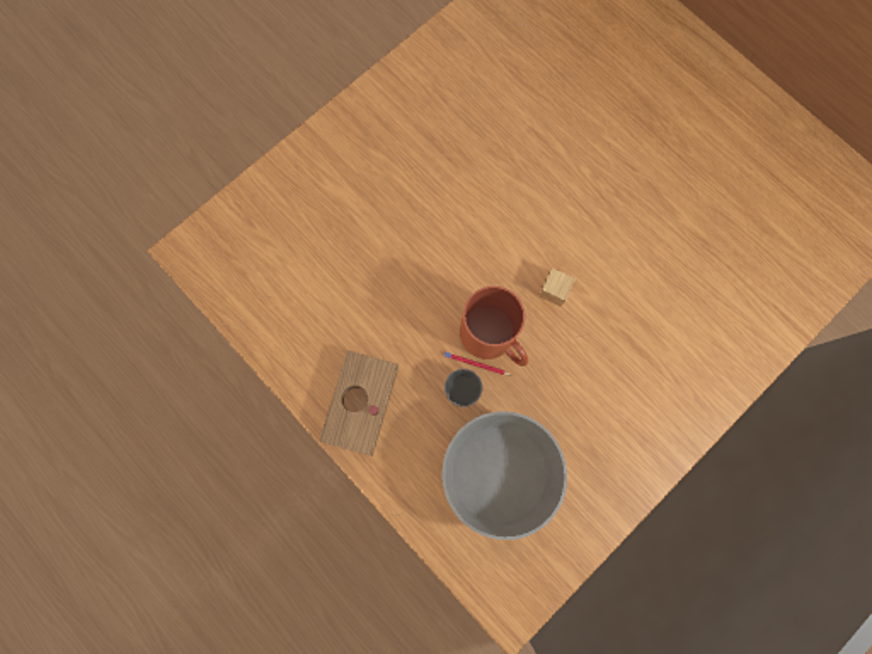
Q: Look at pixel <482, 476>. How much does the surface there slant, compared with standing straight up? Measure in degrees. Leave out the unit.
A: 90
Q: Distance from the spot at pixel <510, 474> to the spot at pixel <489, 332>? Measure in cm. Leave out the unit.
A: 22
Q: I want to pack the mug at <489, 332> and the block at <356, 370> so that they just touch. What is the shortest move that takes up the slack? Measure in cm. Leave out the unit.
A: 10
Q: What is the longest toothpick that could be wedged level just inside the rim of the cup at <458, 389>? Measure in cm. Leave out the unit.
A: 5
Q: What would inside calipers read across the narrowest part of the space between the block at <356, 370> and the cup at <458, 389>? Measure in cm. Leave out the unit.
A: 8
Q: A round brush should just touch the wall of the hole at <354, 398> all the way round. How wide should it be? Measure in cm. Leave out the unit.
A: 4
